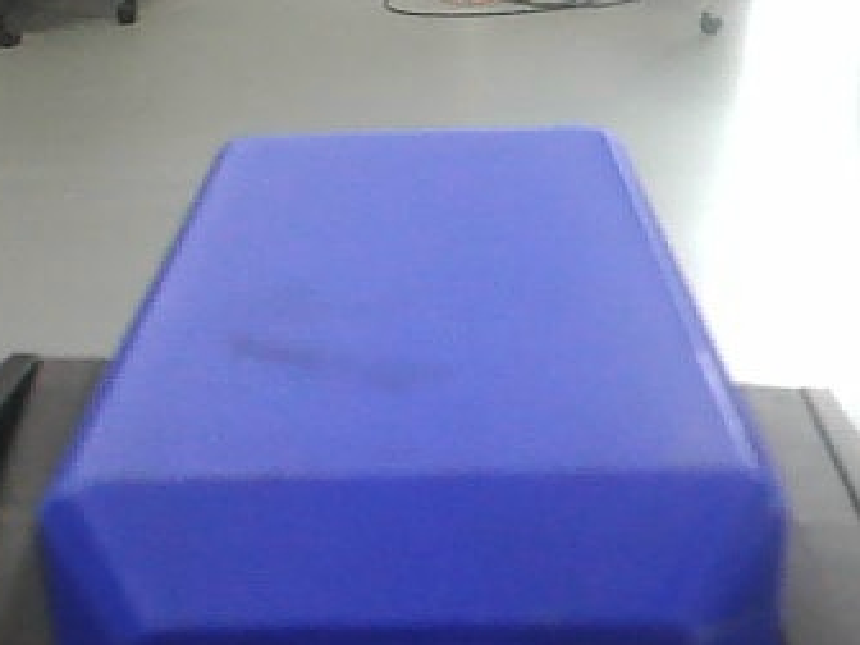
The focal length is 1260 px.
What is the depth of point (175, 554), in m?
0.071
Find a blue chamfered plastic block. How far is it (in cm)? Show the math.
Location: (415, 502)
Endpoints: (49, 492), (779, 492)
Span in the image = 779 - 49 = 730 px
Real span ≈ 4.2 cm
Distance = focal length × real span / span in the image = 1260 × 4.2 / 730 = 7.2 cm
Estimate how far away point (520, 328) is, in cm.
8.7
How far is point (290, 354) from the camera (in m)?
0.086
